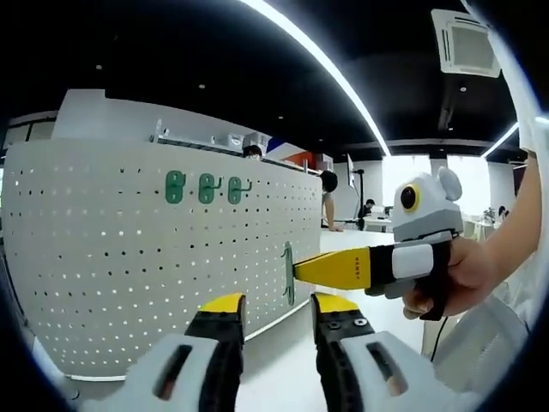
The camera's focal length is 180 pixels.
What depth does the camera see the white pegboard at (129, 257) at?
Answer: 16.8 cm
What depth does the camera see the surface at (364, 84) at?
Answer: 218.0 cm
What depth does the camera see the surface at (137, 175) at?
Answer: 17.6 cm
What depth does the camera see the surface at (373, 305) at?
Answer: 42.8 cm
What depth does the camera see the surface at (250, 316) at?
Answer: 32.6 cm
